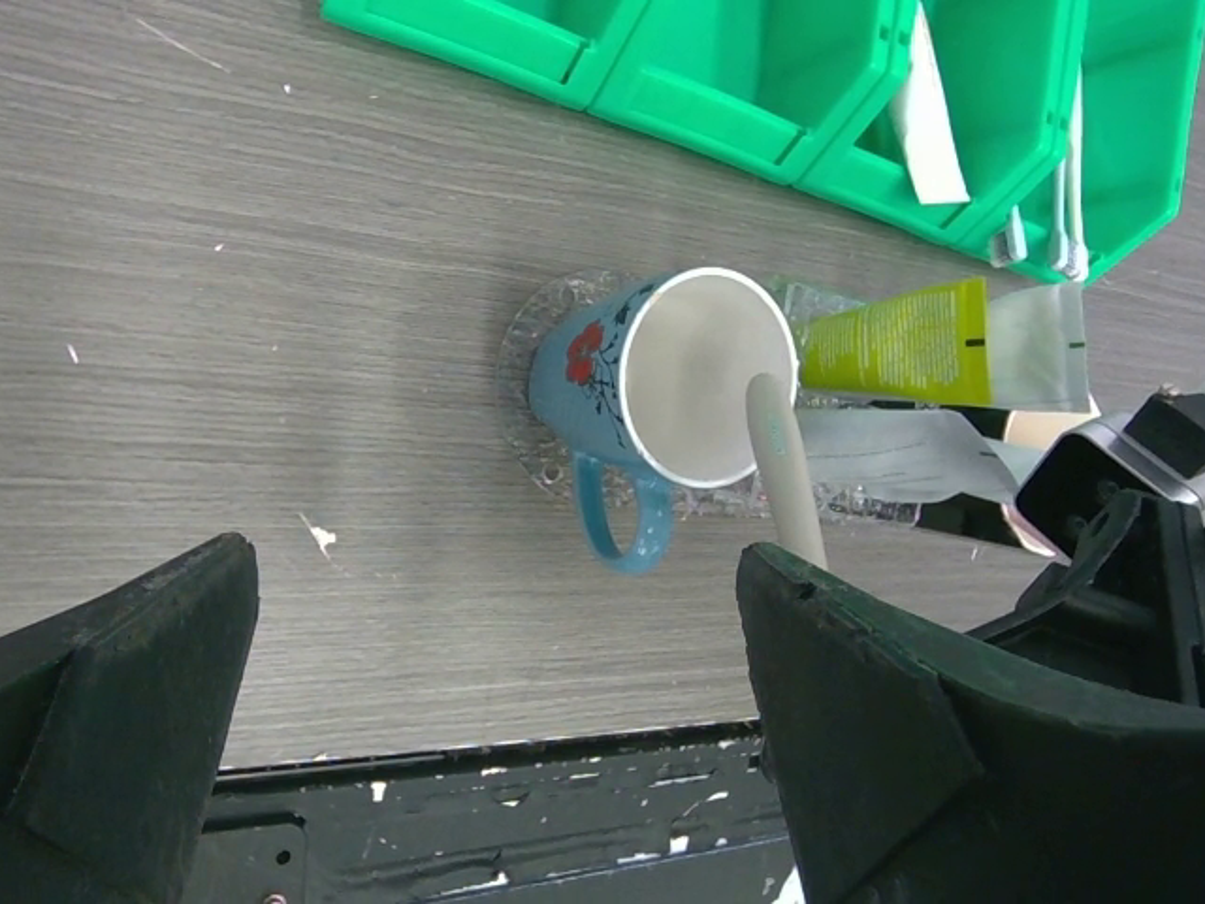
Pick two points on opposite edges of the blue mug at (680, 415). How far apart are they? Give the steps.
True size: about 8.0 cm
Opposite edges: (627, 289), (711, 487)
Apparent size = sqrt((711 - 627)^2 + (487 - 289)^2) = 215 px
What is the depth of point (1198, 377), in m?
0.621
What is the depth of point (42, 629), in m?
0.098
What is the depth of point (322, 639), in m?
0.356
